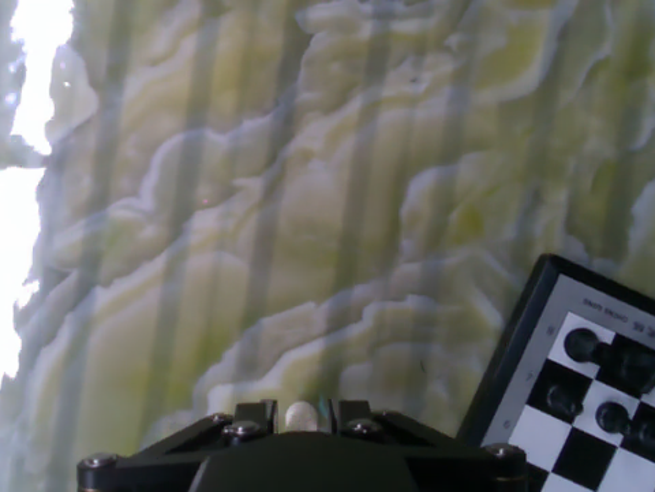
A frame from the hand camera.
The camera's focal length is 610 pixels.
**Question:** please estimate depth for the surface at x=171, y=386
(Unit: millimeters) Tell me briefly.
**Answer:** About 291 millimetres from the camera.

**Question:** Quick sanity check: the surface at x=441, y=346 more than 590 millimetres out from the camera?
**Answer:** no

**Question:** What is the depth value of the surface at x=624, y=260? (Unit: millimeters) Tell me briefly.
**Answer:** About 290 millimetres from the camera.

**Question:** What depth does the camera see the surface at x=134, y=390 at? (Unit: millimeters) Tell me briefly.
**Answer:** It's about 291 millimetres away.

**Question:** Estimate the distance that separates the surface at x=34, y=279 and the surface at x=171, y=386. (Unit: millimeters) Tell me briefly.
**Answer:** They're about 82 millimetres apart.

